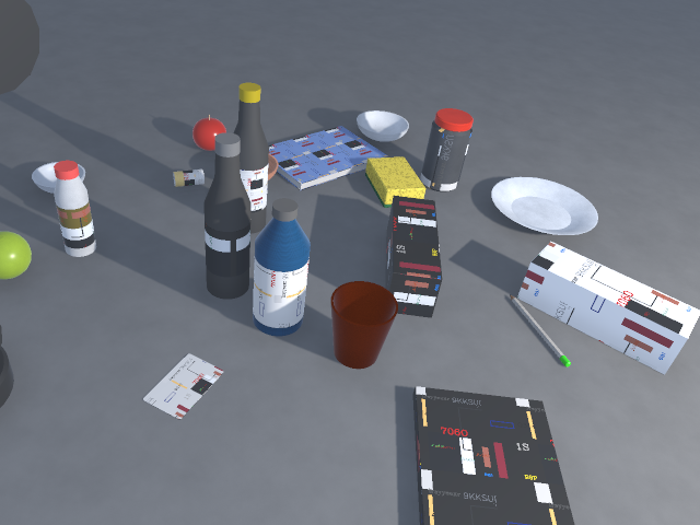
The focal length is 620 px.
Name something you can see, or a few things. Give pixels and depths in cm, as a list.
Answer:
- bottle (73, 210): 83.9 cm
- bowl (382, 125): 132.5 cm
- jar (446, 149): 109.1 cm

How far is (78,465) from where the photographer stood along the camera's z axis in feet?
2.073

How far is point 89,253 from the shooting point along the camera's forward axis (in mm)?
892

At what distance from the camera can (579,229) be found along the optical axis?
42.39 inches

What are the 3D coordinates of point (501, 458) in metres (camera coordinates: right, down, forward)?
(0.165, 0.215, 0.687)

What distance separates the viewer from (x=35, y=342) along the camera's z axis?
2.467 ft

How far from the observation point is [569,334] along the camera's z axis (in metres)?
0.884

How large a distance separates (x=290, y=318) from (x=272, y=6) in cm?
142.4

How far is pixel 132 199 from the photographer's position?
1016 millimetres

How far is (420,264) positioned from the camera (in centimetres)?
85.1

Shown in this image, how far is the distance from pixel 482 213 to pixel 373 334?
459 millimetres

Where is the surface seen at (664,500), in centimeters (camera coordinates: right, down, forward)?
(34.2, 25.9, 69.0)

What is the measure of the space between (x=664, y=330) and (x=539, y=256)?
185mm

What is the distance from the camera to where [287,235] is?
0.730 meters

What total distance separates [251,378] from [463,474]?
0.268m

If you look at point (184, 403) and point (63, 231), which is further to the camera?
point (63, 231)
